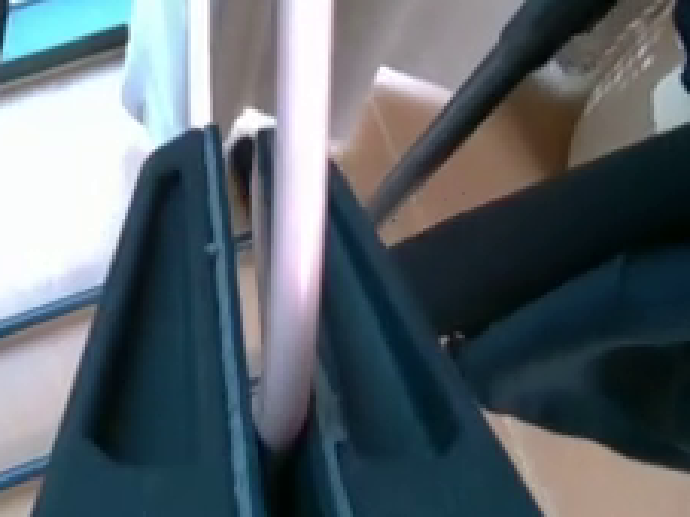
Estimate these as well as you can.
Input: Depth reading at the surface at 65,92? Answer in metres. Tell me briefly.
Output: Around 1.21 m.
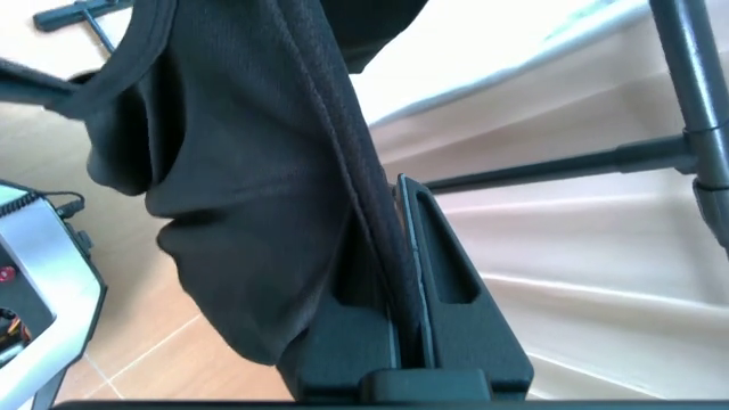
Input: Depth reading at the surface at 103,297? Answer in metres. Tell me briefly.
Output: Around 0.79 m.
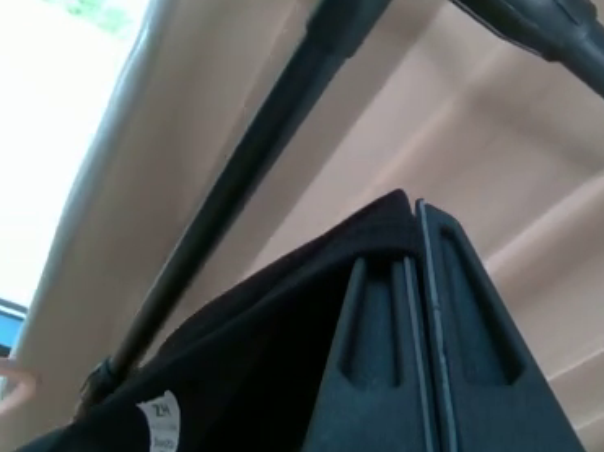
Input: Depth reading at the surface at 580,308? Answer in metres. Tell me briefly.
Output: Around 0.58 m.
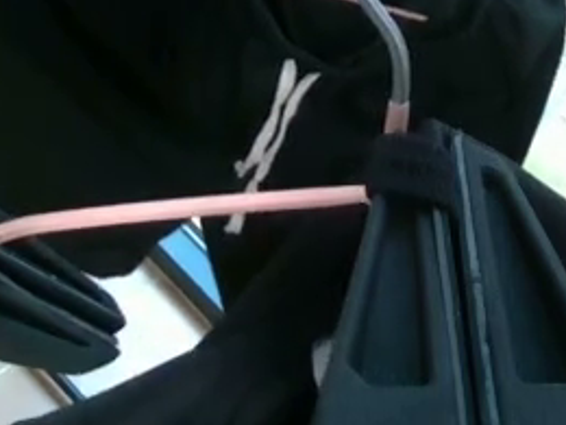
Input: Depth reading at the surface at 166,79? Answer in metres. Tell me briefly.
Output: Around 0.52 m.
